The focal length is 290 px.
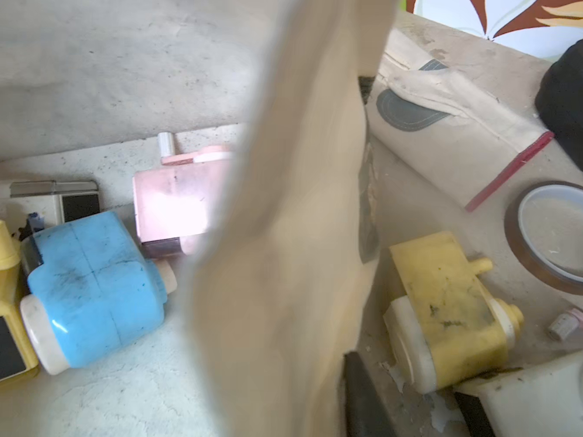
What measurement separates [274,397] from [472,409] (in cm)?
15.5

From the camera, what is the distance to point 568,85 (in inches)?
9.55

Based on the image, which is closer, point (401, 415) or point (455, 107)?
point (401, 415)

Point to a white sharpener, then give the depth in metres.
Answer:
(5, 201), 0.237 metres

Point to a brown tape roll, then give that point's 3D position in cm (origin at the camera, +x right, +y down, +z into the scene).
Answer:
(571, 238), at (23.7, 1.6, 22.7)

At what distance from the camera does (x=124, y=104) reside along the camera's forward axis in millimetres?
222

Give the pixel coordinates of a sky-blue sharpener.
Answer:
[91, 288]

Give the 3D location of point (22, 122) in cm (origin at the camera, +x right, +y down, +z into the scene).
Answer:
(-19.3, -6.6, 22.8)

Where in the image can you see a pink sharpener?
(177, 201)

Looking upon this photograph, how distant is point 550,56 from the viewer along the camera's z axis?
332mm

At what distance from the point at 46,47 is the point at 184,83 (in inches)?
2.73

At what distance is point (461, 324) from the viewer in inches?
6.84

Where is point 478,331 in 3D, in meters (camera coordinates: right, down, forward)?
(0.114, 0.064, 0.171)

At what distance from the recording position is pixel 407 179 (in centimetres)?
27.6

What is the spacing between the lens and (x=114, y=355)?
9.24 inches

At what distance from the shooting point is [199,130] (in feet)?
0.825

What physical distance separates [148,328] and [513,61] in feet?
1.522

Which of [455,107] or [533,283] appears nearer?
[533,283]

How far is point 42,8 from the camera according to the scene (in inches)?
5.57

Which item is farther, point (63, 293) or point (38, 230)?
point (38, 230)

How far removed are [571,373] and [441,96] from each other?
0.256 m
